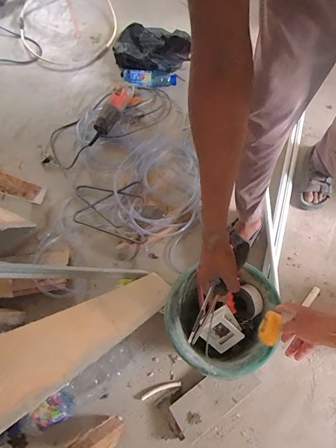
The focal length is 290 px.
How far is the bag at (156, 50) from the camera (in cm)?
120.0
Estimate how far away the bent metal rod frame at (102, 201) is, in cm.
95.4
